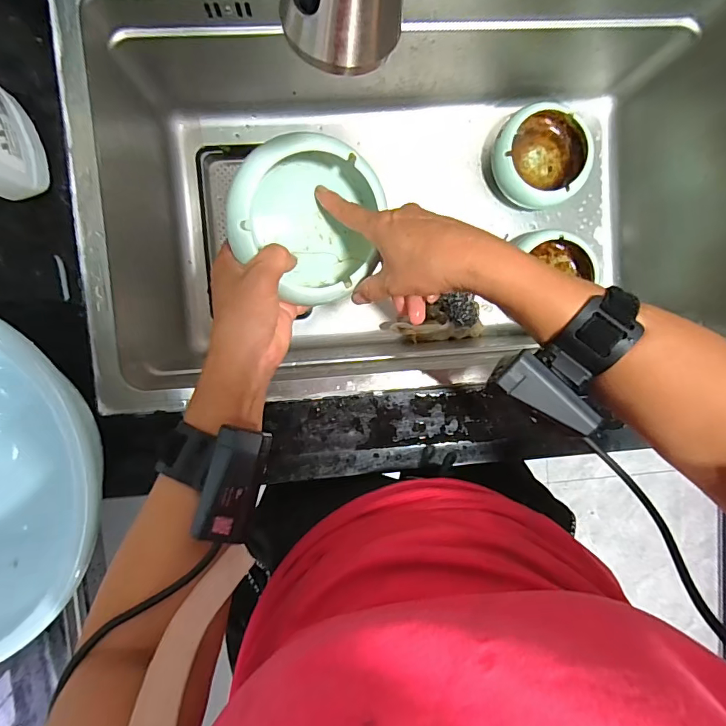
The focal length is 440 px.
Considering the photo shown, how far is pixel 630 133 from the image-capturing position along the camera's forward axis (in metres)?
0.602

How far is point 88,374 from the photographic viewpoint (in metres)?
0.415

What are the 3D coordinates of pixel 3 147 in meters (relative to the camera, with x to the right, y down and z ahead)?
(-0.281, -0.169, 0.347)

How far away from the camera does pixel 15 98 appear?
390 millimetres

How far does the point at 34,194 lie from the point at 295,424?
1.012ft

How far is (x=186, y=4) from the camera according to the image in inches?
17.47

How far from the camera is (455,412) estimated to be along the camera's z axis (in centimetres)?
44.8

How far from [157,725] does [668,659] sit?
0.740 ft

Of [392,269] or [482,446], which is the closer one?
[392,269]

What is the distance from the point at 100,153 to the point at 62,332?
0.172 m

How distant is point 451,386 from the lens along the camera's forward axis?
1.470 feet

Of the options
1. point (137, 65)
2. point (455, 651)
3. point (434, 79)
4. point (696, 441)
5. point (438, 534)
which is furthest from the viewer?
point (434, 79)

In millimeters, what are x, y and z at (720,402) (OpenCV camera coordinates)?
(198, 22, 245)

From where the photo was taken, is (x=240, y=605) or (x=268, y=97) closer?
(x=240, y=605)

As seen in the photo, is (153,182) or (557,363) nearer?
(557,363)

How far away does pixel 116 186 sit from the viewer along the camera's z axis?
441mm

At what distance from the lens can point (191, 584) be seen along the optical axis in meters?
0.278

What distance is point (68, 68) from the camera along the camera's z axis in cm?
40.1

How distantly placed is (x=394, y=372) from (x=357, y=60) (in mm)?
285

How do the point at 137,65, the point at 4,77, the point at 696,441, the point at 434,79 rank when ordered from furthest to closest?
the point at 434,79 → the point at 137,65 → the point at 4,77 → the point at 696,441

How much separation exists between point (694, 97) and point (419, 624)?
2.062 ft

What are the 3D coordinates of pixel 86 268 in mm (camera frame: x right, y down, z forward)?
(-256, -87, 411)

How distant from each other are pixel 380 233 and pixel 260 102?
0.385 m
